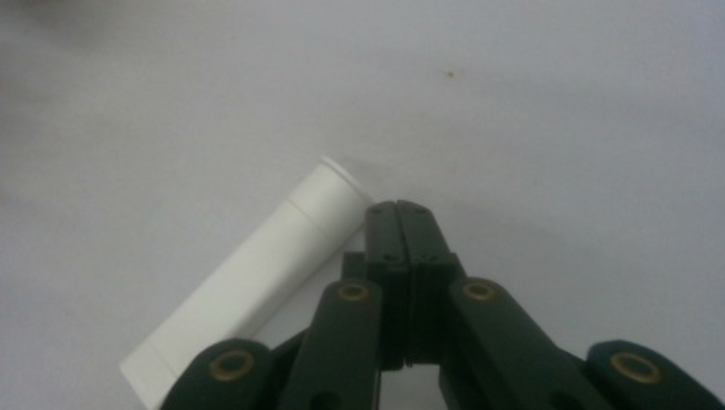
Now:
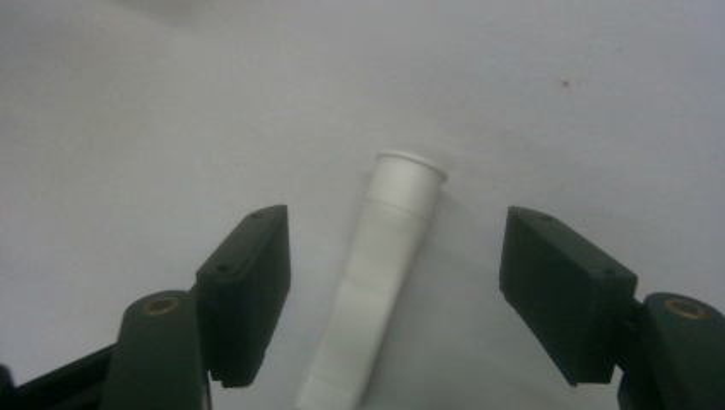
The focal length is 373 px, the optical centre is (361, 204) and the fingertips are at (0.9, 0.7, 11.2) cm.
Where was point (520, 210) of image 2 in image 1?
[403, 204]
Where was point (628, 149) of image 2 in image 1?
[513, 128]
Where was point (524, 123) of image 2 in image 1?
[414, 114]
